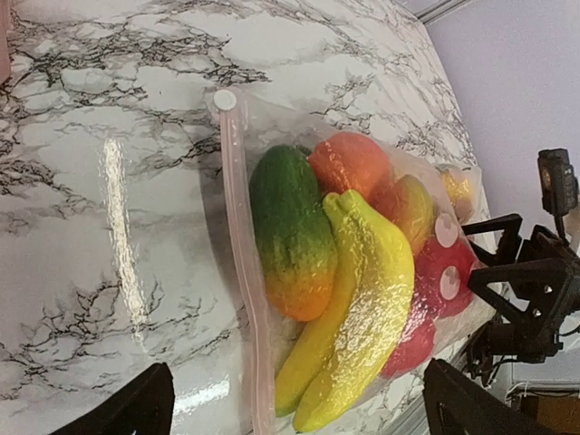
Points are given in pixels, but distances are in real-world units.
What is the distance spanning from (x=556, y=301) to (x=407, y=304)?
117 millimetres

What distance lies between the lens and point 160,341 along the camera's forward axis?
6.78 inches

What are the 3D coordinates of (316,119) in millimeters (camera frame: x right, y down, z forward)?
(21, -105, 296)

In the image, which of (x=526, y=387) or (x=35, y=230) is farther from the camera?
(x=526, y=387)

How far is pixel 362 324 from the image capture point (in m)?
0.188

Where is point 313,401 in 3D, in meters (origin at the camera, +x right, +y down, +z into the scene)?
(0.012, 0.117, 0.178)

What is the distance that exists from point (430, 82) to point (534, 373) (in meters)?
0.772

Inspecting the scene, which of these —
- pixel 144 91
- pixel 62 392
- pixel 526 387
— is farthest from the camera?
pixel 526 387

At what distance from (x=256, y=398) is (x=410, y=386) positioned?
21.8 centimetres

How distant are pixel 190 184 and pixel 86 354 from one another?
133 mm

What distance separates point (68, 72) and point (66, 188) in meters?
0.087

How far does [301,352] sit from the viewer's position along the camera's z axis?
19.9 cm

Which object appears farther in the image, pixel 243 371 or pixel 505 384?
pixel 505 384

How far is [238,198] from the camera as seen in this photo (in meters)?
0.201

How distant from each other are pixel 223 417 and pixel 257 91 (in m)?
0.268

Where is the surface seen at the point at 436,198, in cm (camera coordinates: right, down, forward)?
(11.0, -2.0, 22.2)

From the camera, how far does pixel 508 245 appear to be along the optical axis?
0.271m

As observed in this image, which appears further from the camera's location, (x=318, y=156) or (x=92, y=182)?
(x=318, y=156)

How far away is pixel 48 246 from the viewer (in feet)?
0.459

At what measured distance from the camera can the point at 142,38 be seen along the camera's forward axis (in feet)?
0.640

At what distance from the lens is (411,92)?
0.458m

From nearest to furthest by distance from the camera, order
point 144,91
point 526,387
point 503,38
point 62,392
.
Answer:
point 62,392 < point 144,91 < point 503,38 < point 526,387

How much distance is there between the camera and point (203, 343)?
0.189 metres
